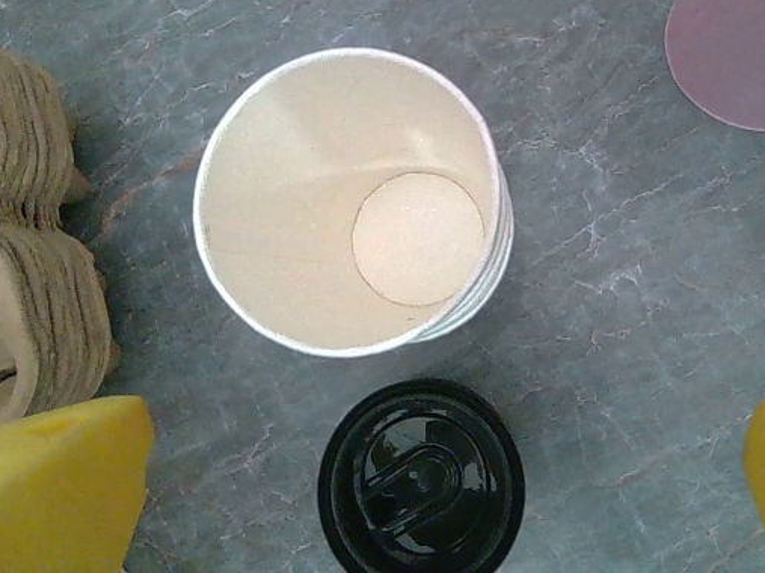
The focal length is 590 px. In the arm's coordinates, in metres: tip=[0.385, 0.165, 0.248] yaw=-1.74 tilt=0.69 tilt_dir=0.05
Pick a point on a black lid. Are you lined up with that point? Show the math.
Black lid: pixel (420, 480)
Going straight down, the gripper lands at: (526, 365)
Error right in the image: about -0.049 m
Error up in the image: about -0.052 m
Image right, in the arm's axes = (cos(yaw), sin(yaw)) = (cos(-1.74), sin(-1.74)) = (-0.168, -0.986)
Image up, in the arm's axes = (-sin(yaw), cos(yaw)) = (0.986, -0.168)
Move = error right * image right + error up * image up = -0.049 * (-0.168, -0.986) + (-0.052) * (0.986, -0.168) = (-0.043, 0.057) m
New position = tip + move = (0.385, 0.165) + (-0.043, 0.057) = (0.342, 0.222) m
Length of the move = sqrt((-0.043)^2 + 0.057^2) = 0.071 m
Lined up (within 0.02 m)? 0.071 >= 0.02, so no
